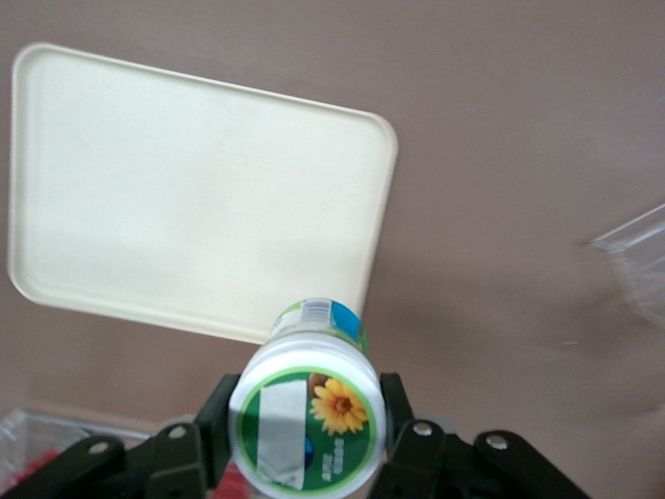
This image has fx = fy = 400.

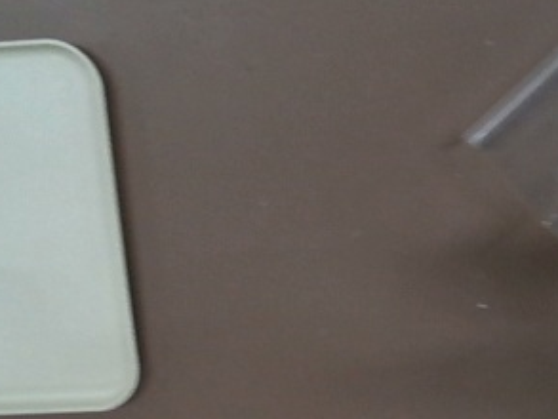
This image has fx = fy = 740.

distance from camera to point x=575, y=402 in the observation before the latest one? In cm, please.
48.5 cm

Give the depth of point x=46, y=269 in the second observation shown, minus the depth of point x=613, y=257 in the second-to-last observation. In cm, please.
9.7 cm

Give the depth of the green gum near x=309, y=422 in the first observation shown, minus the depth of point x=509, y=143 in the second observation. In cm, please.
-37.5 cm

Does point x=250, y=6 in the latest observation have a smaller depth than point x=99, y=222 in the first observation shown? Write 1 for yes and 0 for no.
0

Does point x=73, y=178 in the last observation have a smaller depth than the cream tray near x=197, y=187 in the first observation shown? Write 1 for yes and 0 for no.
0

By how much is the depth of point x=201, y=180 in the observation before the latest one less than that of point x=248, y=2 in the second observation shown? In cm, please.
8.0 cm

